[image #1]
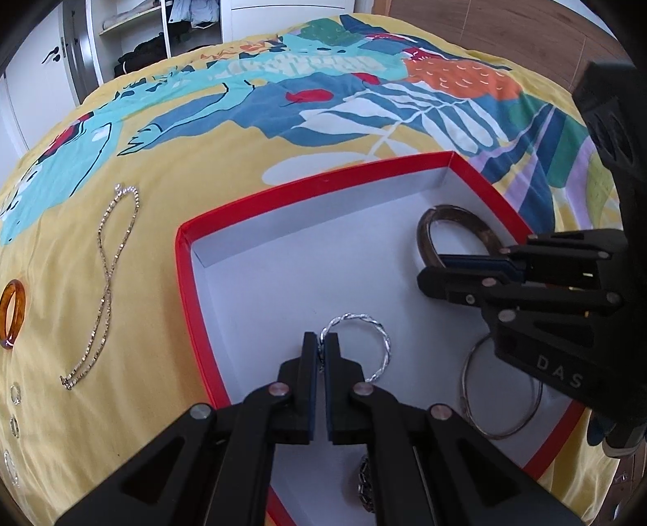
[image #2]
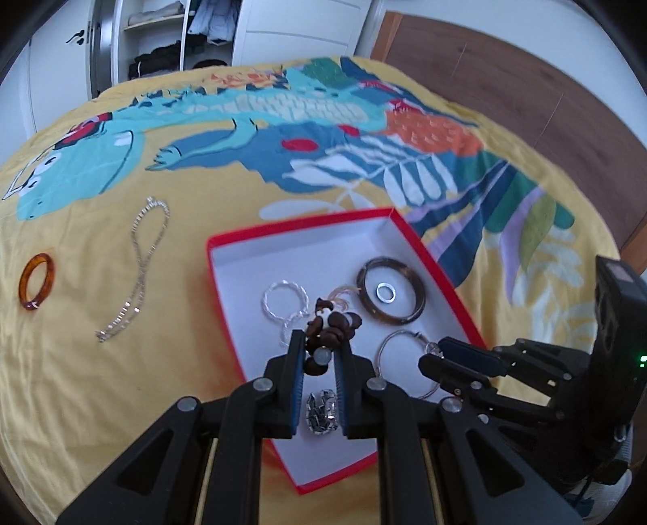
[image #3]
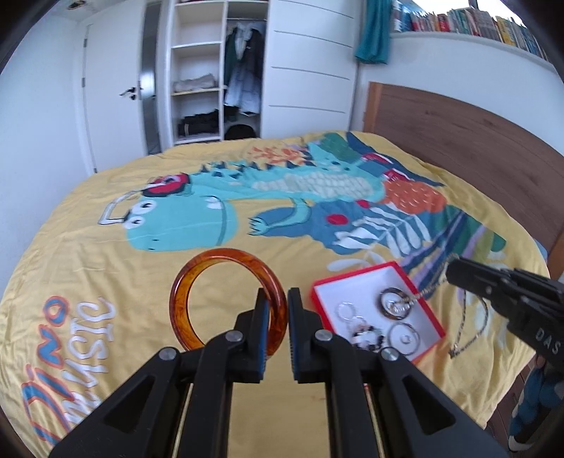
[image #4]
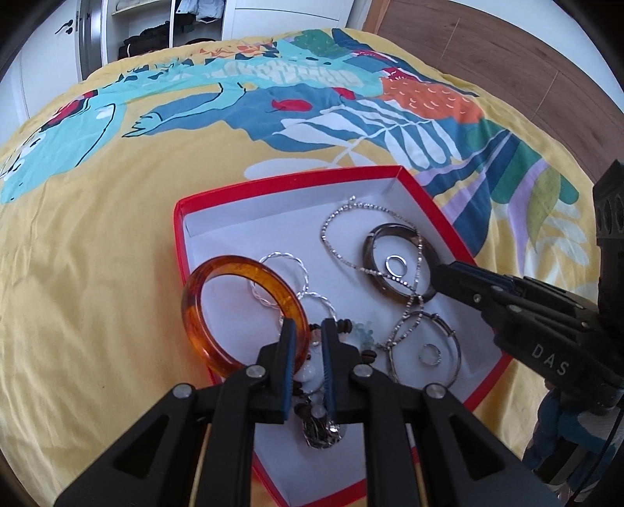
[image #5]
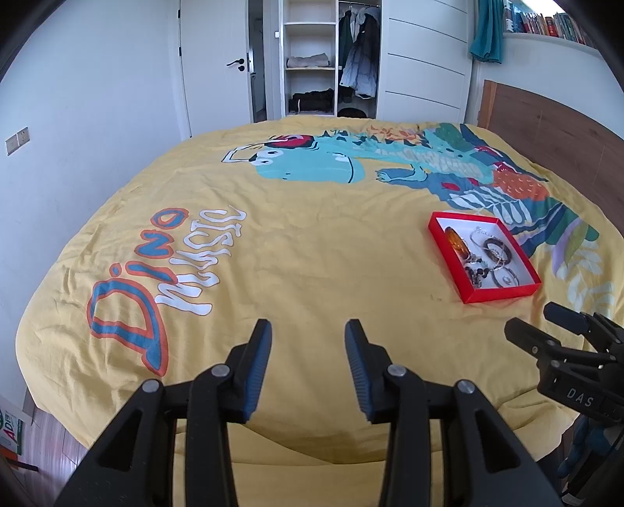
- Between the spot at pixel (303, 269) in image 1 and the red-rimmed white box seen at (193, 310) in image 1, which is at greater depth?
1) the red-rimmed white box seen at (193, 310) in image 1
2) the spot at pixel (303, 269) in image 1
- 2
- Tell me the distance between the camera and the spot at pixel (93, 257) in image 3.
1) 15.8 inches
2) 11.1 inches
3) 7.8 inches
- 1
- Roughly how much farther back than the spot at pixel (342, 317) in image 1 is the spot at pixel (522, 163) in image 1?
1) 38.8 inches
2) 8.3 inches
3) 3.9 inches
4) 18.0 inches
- 3
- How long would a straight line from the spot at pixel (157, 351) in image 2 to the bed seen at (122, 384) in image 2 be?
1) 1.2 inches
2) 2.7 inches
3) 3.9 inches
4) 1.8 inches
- 4
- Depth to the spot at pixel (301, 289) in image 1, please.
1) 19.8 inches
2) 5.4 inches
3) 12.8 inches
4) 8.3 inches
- 2
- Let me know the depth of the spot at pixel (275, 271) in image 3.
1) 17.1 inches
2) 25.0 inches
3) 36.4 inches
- 1
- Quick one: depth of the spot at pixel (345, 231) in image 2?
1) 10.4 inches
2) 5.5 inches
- 1
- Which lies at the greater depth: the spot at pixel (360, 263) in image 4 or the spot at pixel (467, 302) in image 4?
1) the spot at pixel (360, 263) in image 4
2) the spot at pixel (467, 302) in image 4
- 1
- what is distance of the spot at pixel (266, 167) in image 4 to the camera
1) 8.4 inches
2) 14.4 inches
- 1
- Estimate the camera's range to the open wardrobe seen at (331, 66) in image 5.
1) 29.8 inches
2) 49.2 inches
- 2
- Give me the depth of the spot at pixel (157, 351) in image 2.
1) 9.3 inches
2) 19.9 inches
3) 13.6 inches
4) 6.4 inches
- 4
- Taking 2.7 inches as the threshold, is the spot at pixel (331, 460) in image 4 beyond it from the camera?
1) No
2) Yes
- 2
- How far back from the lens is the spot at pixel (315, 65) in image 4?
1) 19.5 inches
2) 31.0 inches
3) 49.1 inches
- 1
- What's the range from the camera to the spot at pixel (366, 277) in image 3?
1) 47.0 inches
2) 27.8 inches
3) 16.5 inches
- 3
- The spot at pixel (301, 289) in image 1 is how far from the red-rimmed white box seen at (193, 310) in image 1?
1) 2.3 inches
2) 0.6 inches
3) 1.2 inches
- 1
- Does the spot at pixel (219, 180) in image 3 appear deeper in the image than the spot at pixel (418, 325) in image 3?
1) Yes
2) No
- 1
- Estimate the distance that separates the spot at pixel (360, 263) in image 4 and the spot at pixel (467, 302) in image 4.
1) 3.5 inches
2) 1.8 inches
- 1
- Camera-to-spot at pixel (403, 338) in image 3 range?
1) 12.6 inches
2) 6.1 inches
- 1
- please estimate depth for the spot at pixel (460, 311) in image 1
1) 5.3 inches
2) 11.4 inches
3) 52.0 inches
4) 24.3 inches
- 1
